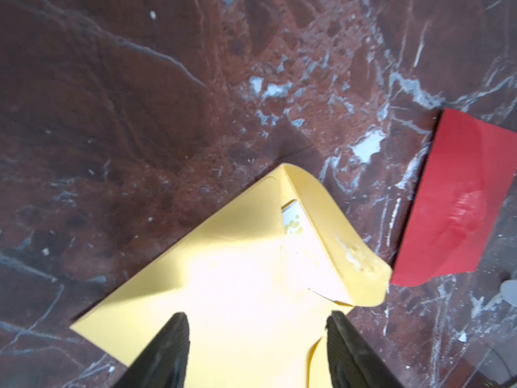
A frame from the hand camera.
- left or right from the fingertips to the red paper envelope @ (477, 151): right
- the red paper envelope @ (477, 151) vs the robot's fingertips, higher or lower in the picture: higher
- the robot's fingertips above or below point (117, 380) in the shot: above
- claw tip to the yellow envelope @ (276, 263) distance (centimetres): 3.4
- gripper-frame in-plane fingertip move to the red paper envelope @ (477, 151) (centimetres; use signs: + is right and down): [12.4, -4.4]
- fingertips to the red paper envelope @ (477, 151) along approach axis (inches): 2.7
